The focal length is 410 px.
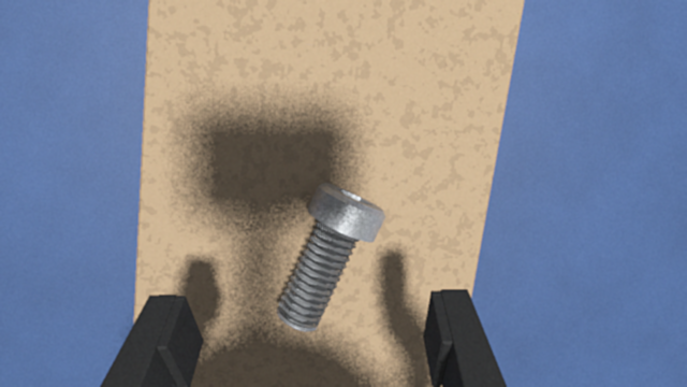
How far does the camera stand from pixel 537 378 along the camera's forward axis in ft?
0.719

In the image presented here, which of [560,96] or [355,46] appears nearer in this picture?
[355,46]

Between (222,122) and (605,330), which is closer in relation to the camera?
(222,122)

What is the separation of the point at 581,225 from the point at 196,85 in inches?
7.51

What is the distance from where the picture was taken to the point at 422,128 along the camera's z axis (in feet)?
0.487

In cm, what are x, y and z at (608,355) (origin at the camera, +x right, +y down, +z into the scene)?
(14.4, 8.8, 22.2)

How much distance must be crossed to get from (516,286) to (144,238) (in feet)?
0.571

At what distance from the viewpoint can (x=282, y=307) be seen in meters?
0.137

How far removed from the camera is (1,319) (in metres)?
0.181

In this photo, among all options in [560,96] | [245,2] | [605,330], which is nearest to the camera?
[245,2]

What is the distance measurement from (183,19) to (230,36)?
0.61 inches

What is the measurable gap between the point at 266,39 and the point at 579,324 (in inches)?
8.22

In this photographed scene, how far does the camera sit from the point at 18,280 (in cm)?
17.9

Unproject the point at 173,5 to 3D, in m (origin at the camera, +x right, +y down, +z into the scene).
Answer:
(-0.055, -0.061, 0.132)

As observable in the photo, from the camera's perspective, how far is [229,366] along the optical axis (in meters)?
0.155

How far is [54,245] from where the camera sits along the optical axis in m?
0.179

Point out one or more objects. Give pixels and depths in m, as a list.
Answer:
- bolt (327, 253): 0.132 m
- box (302, 127): 0.143 m

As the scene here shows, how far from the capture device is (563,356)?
0.717 feet
